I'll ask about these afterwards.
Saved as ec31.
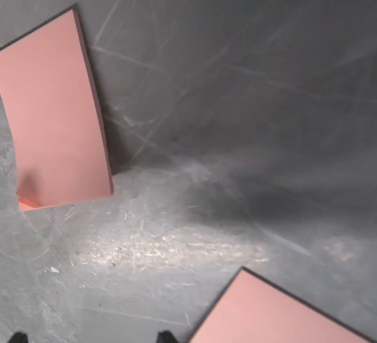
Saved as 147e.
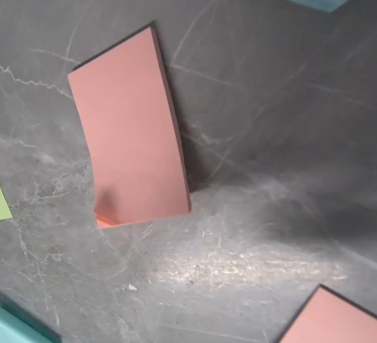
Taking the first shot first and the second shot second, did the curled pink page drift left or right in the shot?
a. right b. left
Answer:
a.
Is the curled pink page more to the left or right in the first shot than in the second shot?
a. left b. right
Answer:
a.
